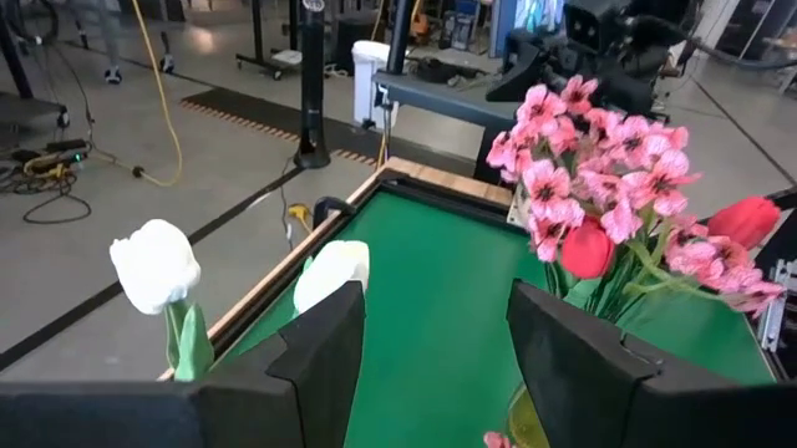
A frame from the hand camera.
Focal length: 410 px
Q: Determine whether the red tulip at pixel (x=745, y=222) is within 20 cm of the end-effector fingertips. (Y/N)
A: N
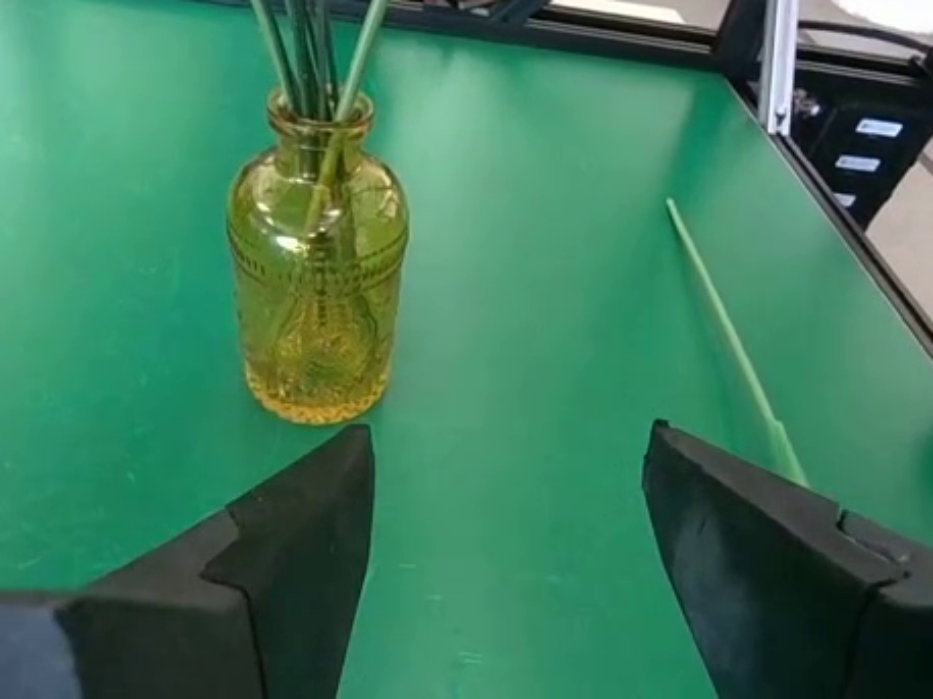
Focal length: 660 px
Q: Determine whether the vase at pixel (x=318, y=202) is within 6.3 cm of the end-effector fingertips. (Y/N)
A: N
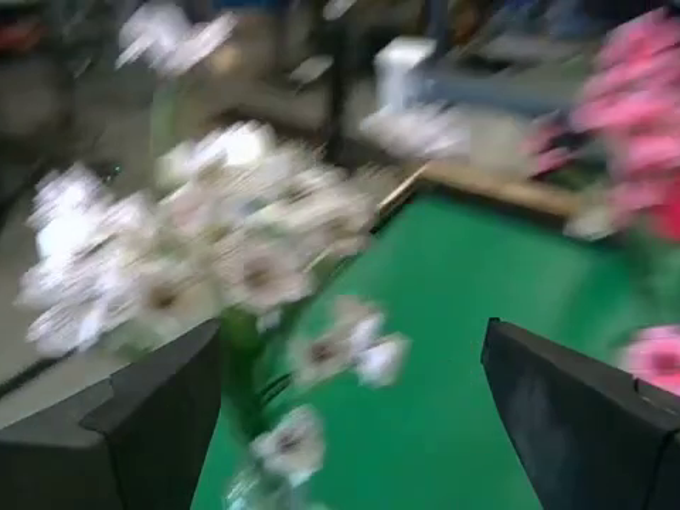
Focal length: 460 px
Q: Determine whether the flower at pixel (x=666, y=356) is within 50 cm of the end-effector fingertips. (Y/N)
A: Y
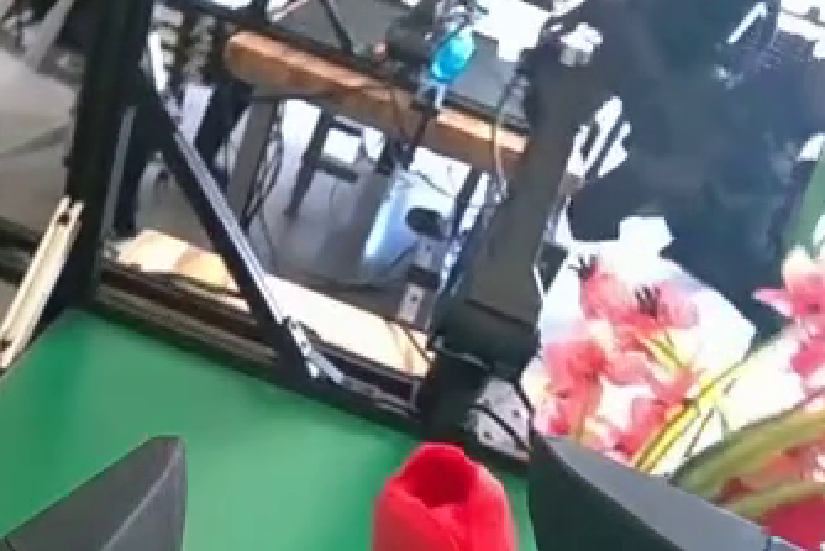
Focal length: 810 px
Q: Determine whether the red tulip at pixel (x=440, y=517) is within 10 cm of the end-effector fingertips. (Y/N)
A: Y
